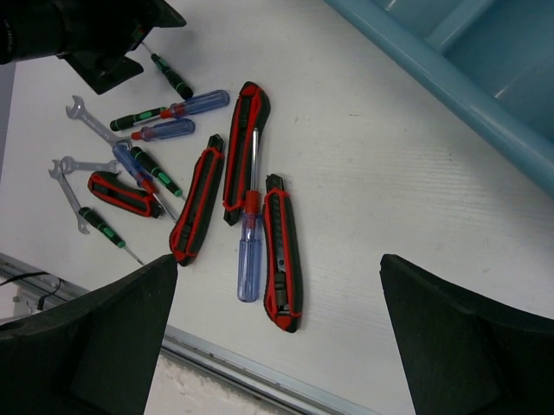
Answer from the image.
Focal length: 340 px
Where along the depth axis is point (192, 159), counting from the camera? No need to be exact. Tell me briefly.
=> Roughly 42cm.
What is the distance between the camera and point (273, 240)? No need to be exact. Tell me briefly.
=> It's 35cm away.
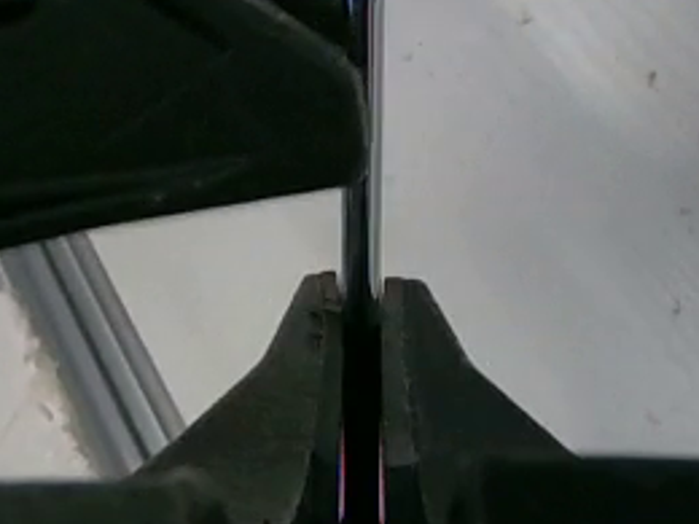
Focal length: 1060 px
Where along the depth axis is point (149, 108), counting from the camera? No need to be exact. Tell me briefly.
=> Roughly 10cm.
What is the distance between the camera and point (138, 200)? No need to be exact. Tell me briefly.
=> It's 11cm away.
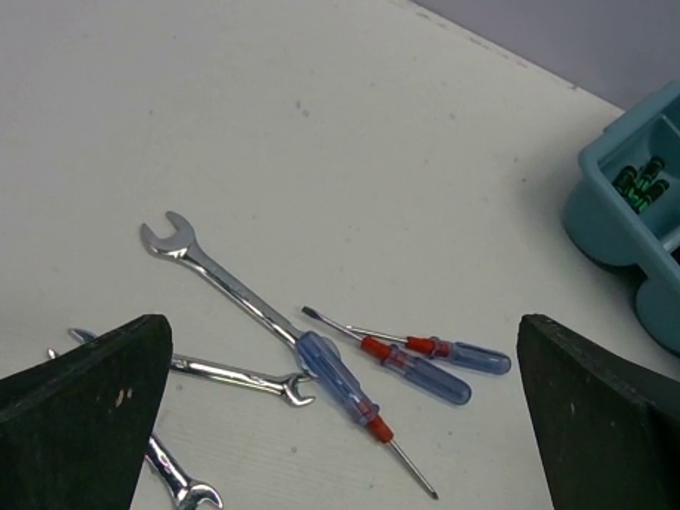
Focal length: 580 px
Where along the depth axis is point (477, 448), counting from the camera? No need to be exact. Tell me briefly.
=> Roughly 47cm.
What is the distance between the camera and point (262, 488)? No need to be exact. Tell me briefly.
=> It's 39cm away.
